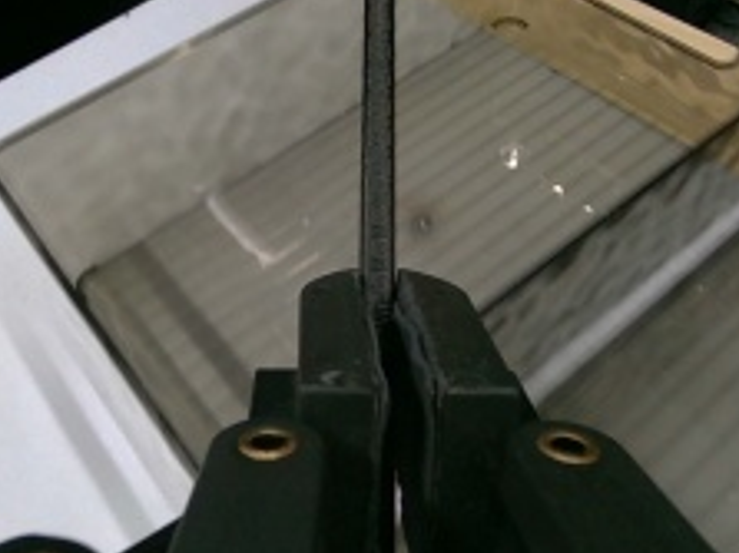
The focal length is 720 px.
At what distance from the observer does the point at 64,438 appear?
0.825 ft

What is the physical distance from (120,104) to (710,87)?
0.777 feet

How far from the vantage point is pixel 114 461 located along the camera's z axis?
9.66 inches

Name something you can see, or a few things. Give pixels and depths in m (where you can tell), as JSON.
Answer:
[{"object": "stick", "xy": [372, 110]}, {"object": "ribbed bin floor", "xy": [531, 127], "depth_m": 0.326}]

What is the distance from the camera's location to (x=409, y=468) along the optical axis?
0.083 m

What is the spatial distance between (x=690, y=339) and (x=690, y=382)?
0.055 feet

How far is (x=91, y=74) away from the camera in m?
0.368

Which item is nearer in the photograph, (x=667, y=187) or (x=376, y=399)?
(x=376, y=399)

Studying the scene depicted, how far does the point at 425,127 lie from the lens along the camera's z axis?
12.97 inches

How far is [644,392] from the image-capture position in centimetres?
25.2

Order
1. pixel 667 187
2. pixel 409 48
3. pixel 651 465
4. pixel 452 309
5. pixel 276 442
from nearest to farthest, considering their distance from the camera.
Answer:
pixel 276 442 → pixel 452 309 → pixel 667 187 → pixel 651 465 → pixel 409 48

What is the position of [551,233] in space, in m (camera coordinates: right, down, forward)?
(0.071, -0.017, 0.292)

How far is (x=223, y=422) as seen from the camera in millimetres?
252

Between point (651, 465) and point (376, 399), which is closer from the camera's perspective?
point (376, 399)

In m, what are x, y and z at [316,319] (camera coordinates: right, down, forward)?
(-0.007, 0.005, 0.091)

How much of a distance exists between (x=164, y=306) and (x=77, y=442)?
0.202 feet

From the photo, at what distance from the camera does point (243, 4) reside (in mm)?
393

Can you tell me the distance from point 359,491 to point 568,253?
0.435 feet
